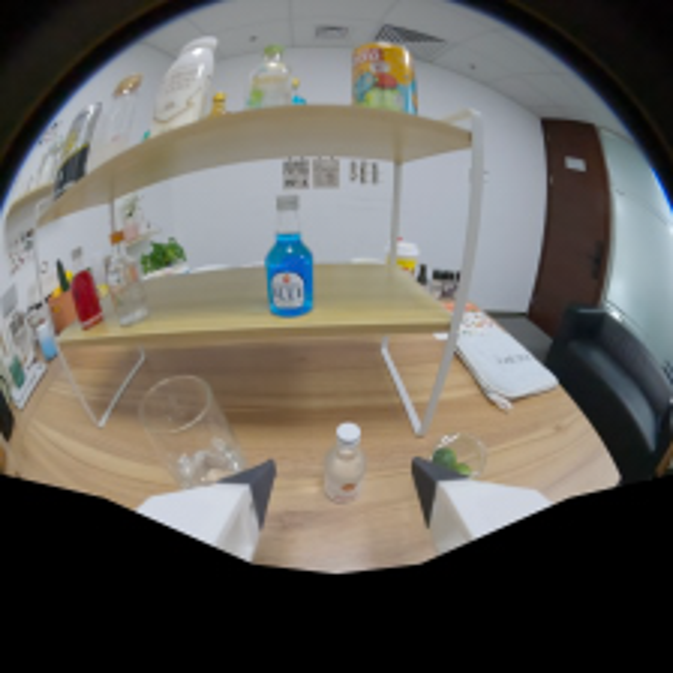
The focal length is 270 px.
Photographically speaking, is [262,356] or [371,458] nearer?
[371,458]

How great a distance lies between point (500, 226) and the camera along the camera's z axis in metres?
1.94

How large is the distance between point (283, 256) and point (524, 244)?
2838 millimetres

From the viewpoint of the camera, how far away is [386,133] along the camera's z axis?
16.5 centimetres

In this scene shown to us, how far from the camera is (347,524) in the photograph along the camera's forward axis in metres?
0.20

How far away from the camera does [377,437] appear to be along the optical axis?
0.30 m

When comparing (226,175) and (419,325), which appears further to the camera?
(226,175)

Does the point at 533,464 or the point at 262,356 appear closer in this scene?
the point at 533,464

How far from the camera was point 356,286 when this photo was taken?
28.9 cm

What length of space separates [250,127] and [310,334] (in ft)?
0.57

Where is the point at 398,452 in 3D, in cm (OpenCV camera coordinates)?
(7.2, 13.3, 28.1)

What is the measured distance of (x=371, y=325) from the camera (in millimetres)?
213

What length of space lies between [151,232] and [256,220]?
0.82m

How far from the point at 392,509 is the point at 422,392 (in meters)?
0.20

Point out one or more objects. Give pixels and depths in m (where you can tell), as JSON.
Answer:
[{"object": "small bottle", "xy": [344, 461], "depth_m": 0.195}, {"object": "glass", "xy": [184, 425]}, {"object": "wooden counter", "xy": [301, 395], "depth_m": 0.368}]

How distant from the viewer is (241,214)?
5.711 feet

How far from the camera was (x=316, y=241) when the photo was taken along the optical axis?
1.92m

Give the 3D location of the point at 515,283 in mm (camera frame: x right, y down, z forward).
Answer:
(1884, -576, 2260)
